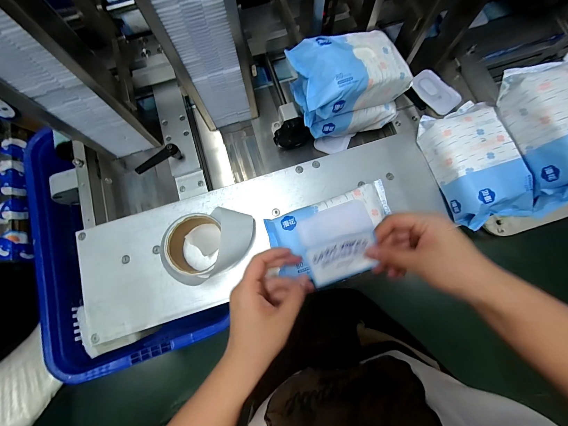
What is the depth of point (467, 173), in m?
0.345
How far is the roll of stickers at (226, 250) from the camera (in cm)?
36.1
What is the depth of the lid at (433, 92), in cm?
49.5
